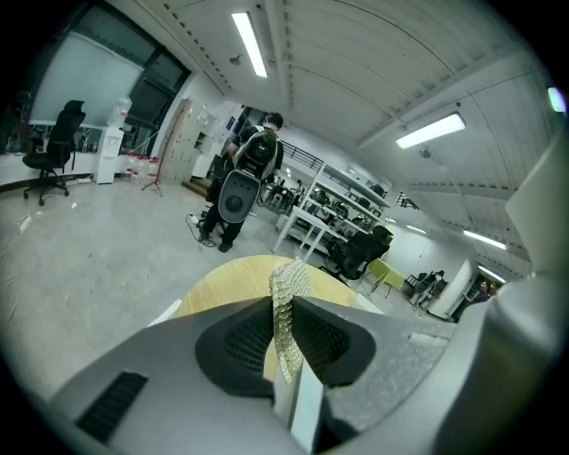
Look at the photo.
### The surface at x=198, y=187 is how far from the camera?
292.7 cm

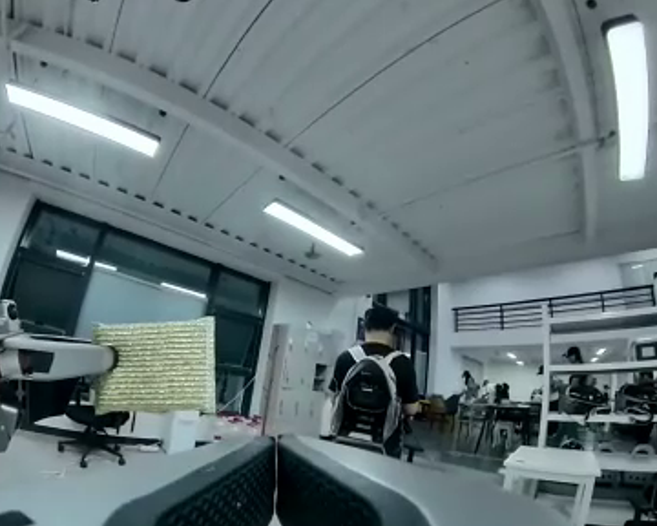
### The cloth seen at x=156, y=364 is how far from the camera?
23.3 cm

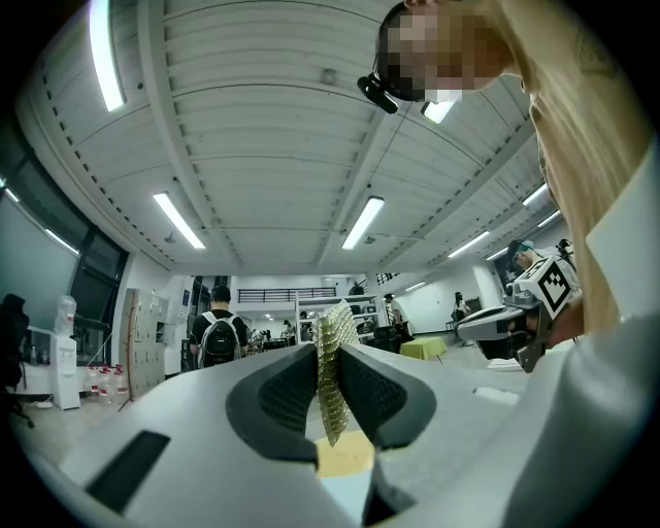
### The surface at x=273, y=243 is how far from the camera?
310.3 cm

